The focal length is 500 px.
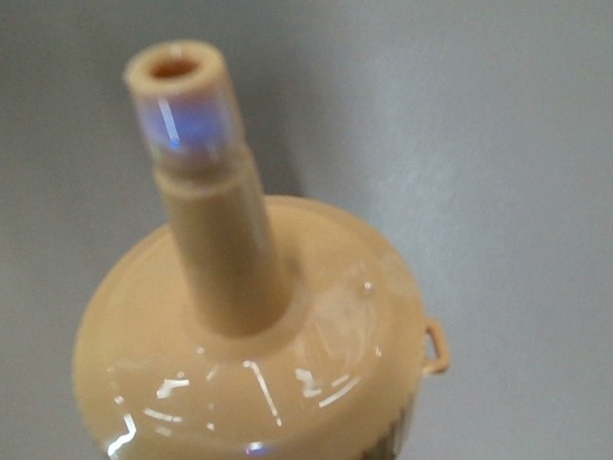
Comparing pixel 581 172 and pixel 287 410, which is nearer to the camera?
pixel 287 410

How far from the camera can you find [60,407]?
1.346 feet

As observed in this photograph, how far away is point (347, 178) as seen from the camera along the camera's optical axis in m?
0.354

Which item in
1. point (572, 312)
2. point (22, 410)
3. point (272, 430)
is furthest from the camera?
point (22, 410)

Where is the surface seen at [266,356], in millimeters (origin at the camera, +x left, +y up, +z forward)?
(7, -22, 87)

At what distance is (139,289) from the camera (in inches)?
3.96

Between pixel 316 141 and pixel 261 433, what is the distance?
0.945 ft

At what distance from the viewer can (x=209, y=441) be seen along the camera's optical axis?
0.255 ft

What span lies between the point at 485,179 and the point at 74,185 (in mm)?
292

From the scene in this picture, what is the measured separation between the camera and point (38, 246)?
38.2 centimetres

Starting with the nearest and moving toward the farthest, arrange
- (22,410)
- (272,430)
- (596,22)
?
(272,430) < (596,22) < (22,410)

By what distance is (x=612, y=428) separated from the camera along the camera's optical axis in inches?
14.99

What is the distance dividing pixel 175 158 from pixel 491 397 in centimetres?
36.2

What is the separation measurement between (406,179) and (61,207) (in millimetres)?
249

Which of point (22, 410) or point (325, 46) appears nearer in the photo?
point (325, 46)

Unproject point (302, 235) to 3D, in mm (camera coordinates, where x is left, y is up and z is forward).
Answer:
(1, -1, 109)

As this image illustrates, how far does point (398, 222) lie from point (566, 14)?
173 millimetres

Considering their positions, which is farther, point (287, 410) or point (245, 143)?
point (245, 143)

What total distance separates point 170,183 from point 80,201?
31.0 cm

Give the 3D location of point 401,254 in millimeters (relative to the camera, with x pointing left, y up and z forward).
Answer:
(-68, -18, 359)

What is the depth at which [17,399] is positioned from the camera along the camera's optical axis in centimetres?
41.1

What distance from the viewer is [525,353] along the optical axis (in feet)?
1.222

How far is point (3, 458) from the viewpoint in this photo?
425mm
